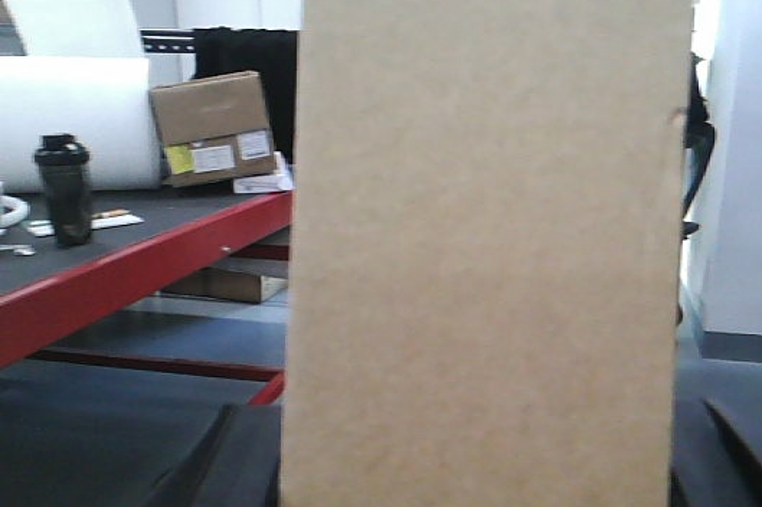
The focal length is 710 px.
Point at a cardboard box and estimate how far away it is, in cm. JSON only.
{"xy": [483, 278], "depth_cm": 8.0}
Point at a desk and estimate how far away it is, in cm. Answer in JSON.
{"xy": [146, 274], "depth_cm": 139.7}
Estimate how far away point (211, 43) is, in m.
2.277
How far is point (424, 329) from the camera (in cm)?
8.1
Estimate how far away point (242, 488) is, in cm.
8.1
